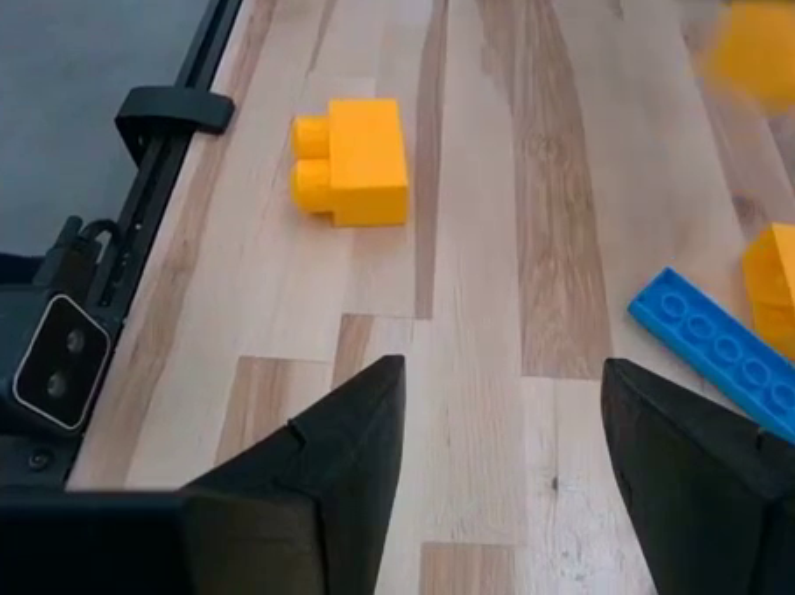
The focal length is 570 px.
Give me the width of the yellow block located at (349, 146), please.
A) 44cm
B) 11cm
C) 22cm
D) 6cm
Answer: D
